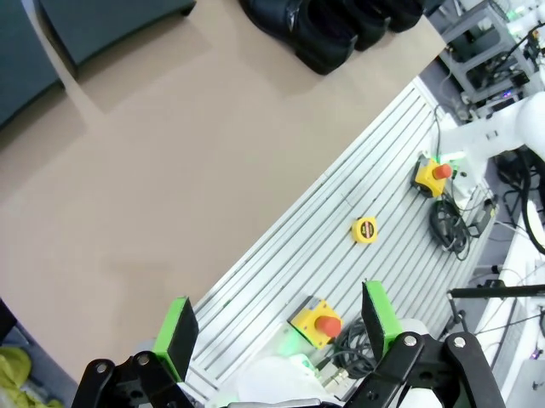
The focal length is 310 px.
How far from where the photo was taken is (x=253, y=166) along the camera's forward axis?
0.47 m

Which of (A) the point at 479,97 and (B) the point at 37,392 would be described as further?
(A) the point at 479,97

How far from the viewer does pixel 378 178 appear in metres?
0.73

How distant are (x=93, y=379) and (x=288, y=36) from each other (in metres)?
0.55

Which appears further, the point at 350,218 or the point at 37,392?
the point at 37,392

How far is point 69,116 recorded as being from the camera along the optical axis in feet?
1.22

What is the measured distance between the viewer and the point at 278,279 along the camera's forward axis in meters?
0.60

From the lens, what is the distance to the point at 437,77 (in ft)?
7.10

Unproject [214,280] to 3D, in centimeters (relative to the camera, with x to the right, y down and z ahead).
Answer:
(-8.5, 10.2, 42.1)

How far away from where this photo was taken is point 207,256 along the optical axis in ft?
1.39

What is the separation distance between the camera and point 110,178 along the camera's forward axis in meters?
0.39

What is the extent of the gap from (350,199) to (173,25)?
0.52 meters

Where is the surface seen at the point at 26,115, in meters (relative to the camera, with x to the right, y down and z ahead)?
(-0.372, -0.141, 0.342)

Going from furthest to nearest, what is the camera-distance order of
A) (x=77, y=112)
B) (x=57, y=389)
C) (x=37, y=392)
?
(x=57, y=389), (x=37, y=392), (x=77, y=112)

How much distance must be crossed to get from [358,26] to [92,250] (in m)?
0.62

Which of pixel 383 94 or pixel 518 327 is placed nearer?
pixel 383 94

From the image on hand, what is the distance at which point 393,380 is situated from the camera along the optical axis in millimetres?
78

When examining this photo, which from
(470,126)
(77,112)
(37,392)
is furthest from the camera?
(37,392)

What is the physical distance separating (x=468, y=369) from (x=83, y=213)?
0.43 meters

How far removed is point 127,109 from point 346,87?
400 mm

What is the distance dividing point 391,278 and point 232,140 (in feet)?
1.67

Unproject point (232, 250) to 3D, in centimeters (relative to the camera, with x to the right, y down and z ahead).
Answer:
(-6.1, 6.0, 43.7)

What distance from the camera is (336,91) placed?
552 mm
